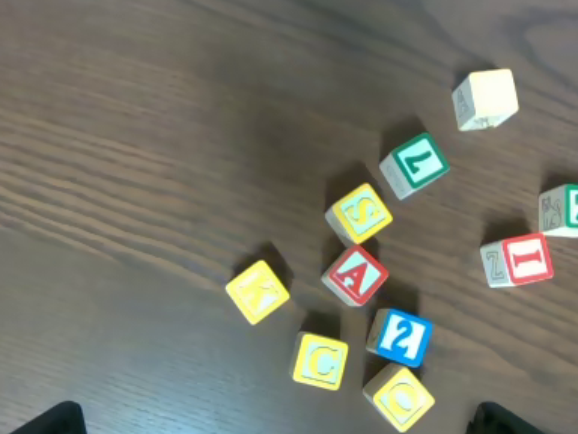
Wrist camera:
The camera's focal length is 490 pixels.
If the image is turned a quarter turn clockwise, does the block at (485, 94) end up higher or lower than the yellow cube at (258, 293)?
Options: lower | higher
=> lower
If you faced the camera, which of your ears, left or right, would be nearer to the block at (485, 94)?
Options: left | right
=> left
